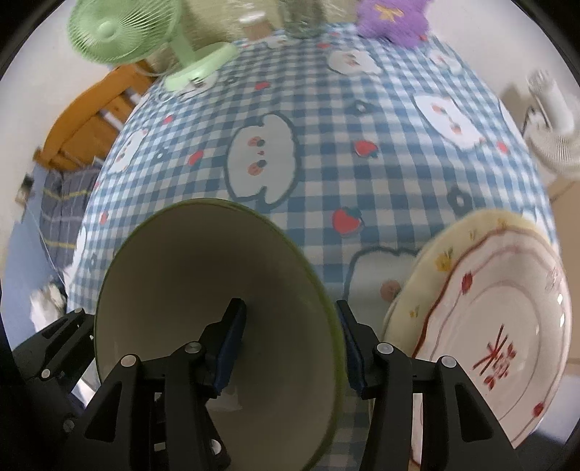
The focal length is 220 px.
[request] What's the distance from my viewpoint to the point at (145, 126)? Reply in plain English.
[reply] 29 cm from the camera.
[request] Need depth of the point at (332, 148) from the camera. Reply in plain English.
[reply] 19 cm.
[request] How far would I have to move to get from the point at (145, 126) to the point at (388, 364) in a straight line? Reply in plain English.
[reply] Close to 45 cm.
